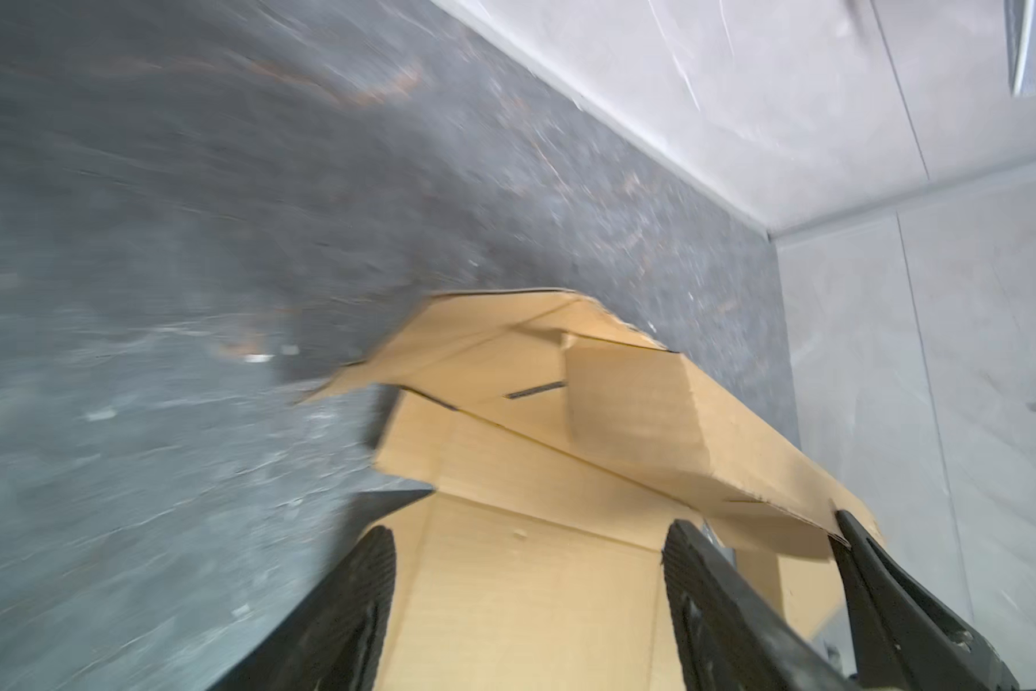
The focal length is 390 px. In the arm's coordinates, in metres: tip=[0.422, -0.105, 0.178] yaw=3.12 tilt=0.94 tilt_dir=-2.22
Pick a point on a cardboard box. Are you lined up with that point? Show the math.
Cardboard box: pixel (619, 442)
Where the gripper would land if lowered vertically: (342, 485)
Gap right in the picture: about 0.051 m
Gap up in the picture: about 0.022 m
Picture right, in the arm's axes = (cos(yaw), sin(yaw)) = (cos(3.12), sin(3.12)) = (-1.000, 0.022)
Picture up, in the arm's axes = (-sin(yaw), cos(yaw)) = (-0.022, -1.000)
Move = gap right * picture right + gap up * picture up = 0.051 * (-1.000, 0.022) + 0.022 * (-0.022, -1.000) = (-0.051, -0.021) m
Goal = tip + move = (0.422, -0.105) + (-0.051, -0.021) = (0.371, -0.126) m
Length of the move = sqrt((-0.051)^2 + (-0.021)^2) = 0.055 m
Lined up (within 0.02 m)? 0.055 >= 0.02, so no
